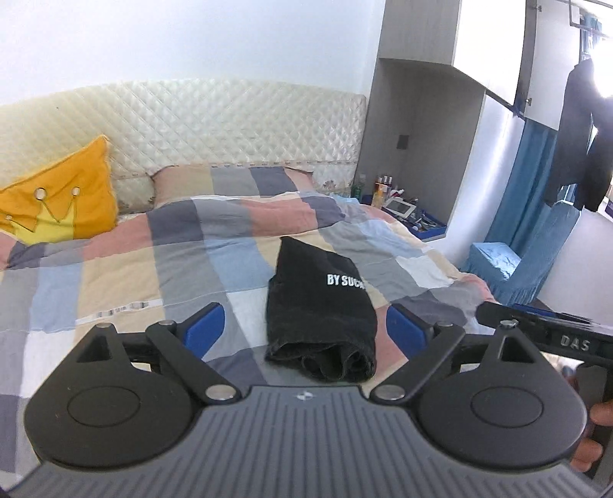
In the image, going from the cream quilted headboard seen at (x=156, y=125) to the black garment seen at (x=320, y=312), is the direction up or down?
Down.
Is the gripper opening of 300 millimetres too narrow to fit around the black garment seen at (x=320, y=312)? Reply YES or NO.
NO.
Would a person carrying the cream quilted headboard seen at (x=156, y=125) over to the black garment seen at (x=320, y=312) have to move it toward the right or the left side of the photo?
Right.
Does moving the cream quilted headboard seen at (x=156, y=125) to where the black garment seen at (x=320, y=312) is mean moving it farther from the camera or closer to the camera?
Closer.
